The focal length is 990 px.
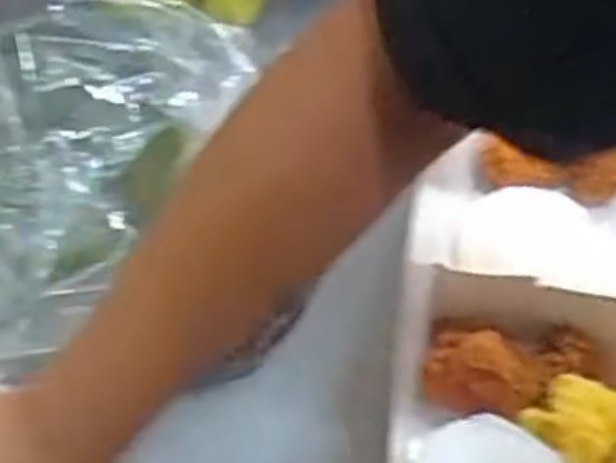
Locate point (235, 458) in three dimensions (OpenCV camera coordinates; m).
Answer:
(-0.046, 0.143, 0.617)

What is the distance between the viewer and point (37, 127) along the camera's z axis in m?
0.637

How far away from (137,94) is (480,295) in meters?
0.259

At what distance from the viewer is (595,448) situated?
22.92 inches

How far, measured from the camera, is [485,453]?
22.73 inches

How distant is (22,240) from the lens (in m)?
0.612

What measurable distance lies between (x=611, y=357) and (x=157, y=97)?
32.9 cm

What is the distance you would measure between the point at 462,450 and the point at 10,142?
33.9 cm

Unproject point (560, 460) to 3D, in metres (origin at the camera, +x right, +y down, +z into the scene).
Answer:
(0.138, 0.128, 0.575)

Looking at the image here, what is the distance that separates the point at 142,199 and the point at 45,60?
12.7 centimetres

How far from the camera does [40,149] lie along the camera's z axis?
2.097 feet

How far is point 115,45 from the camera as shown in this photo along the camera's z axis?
2.193ft

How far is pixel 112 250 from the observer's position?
2.021 ft

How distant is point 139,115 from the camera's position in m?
0.668

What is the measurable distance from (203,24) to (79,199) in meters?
0.150

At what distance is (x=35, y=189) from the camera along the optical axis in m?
0.631

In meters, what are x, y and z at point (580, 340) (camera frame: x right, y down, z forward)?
(0.160, 0.066, 0.626)

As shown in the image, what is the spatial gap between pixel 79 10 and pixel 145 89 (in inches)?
2.67
